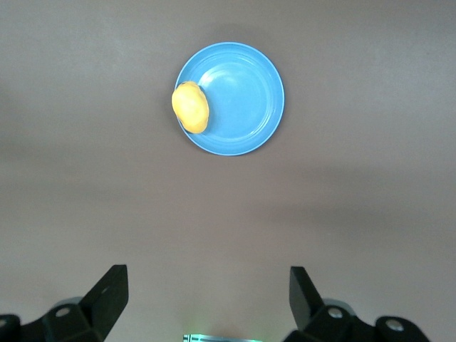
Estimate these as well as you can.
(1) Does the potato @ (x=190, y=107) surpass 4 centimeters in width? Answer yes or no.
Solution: yes
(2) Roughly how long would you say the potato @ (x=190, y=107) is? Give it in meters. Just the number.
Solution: 0.088
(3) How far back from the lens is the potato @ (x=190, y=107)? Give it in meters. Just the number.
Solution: 0.461
